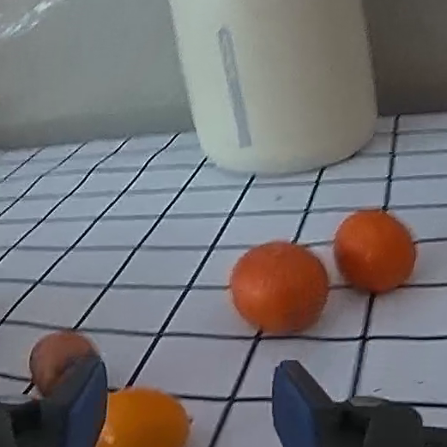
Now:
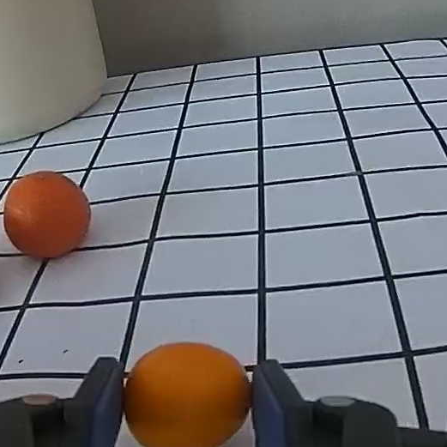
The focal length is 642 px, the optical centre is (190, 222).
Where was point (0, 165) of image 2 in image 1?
[287, 196]
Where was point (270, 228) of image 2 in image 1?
out of view
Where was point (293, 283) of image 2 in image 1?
out of view
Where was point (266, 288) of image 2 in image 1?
out of view
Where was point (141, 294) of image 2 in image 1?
out of view
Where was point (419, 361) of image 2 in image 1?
out of view
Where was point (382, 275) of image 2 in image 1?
out of view
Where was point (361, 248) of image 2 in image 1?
out of view
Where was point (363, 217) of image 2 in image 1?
out of view
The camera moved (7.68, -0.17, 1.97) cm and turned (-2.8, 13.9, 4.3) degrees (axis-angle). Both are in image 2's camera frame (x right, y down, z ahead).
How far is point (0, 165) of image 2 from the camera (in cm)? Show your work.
Match in image 1: (287, 196)
Lens distortion: too large to triangulate
Estimated depth ≈ 37.7 cm
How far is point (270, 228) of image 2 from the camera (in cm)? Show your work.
Match in image 1: out of view, so can't triangulate
Estimated depth ≈ 26.7 cm
